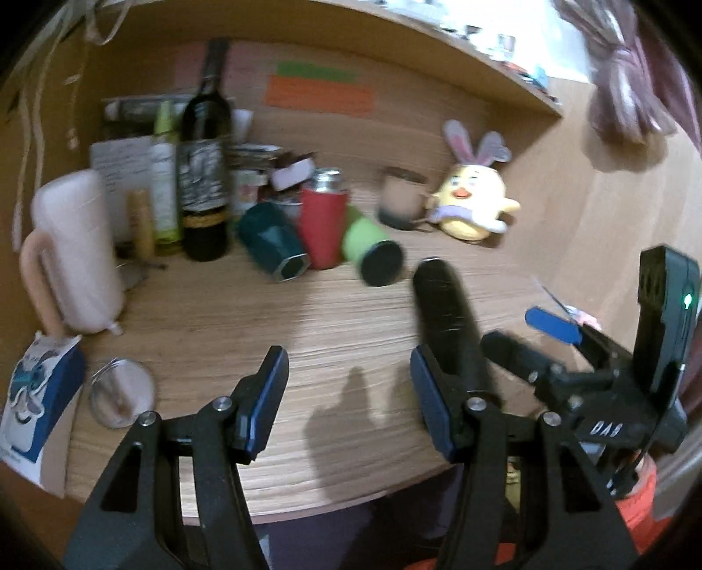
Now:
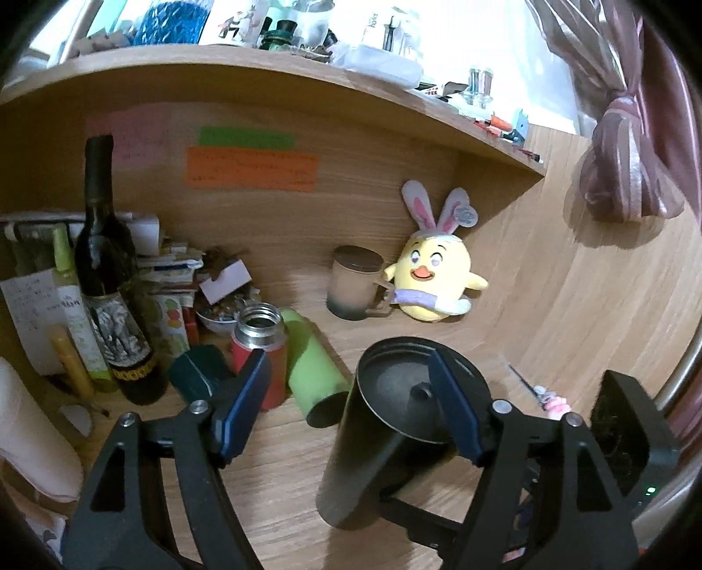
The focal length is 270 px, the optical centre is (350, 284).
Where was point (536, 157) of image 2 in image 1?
[554, 98]
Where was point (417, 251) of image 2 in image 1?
[457, 176]
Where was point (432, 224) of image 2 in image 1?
[470, 158]
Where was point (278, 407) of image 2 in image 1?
[330, 269]
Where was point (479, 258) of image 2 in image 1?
[513, 190]
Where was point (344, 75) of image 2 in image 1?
[395, 16]
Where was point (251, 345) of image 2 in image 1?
[321, 189]
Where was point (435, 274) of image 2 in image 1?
[472, 194]
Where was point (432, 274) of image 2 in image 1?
[470, 194]
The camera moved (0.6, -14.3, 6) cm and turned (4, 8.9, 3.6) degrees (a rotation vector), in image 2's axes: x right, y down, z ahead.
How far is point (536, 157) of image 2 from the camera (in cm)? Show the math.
Match in image 1: (554, 98)
Lens distortion: too large to triangulate
Estimated depth ~ 32.9 cm
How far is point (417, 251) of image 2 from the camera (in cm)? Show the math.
Match in image 1: (457, 176)
Lens distortion: too large to triangulate
Estimated depth ~ 50.4 cm
